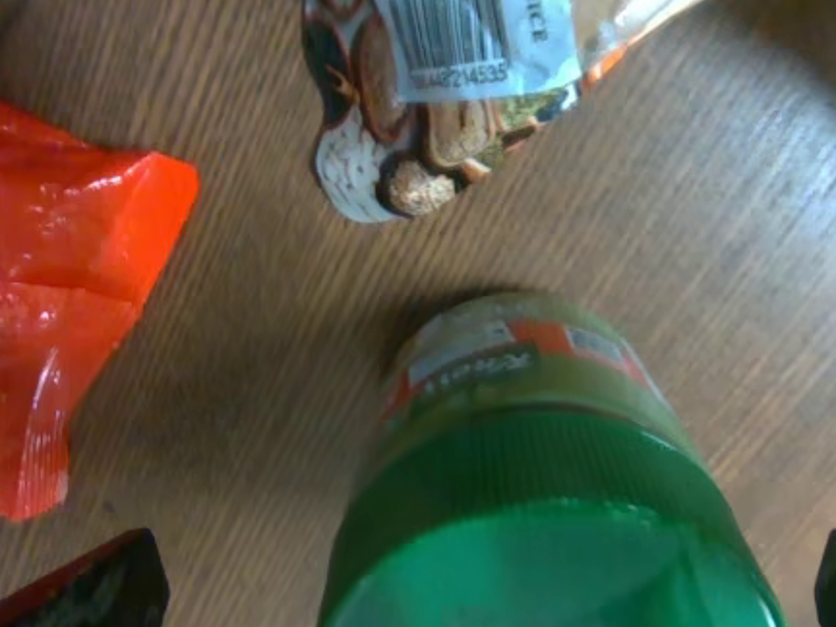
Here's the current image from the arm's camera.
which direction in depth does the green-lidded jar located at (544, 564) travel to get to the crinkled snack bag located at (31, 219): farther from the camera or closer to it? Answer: Farther
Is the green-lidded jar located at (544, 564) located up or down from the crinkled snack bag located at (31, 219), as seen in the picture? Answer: Down
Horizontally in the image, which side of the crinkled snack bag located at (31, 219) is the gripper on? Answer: Right
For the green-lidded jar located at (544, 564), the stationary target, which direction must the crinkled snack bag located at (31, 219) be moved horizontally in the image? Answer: Right
